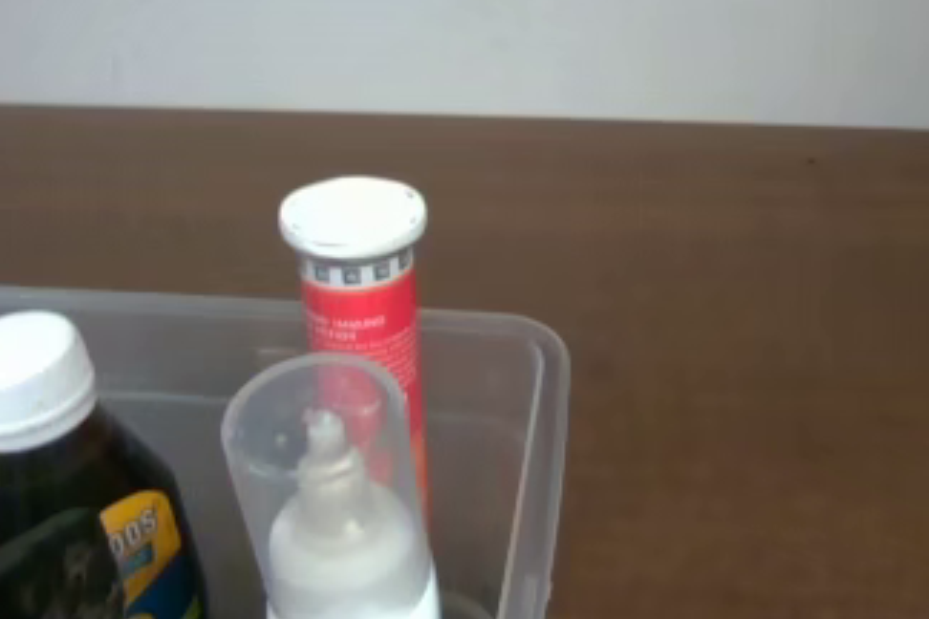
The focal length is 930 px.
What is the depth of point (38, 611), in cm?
7.7
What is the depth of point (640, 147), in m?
0.59
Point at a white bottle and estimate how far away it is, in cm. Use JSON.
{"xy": [351, 577], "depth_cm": 15.8}
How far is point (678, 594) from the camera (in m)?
0.29
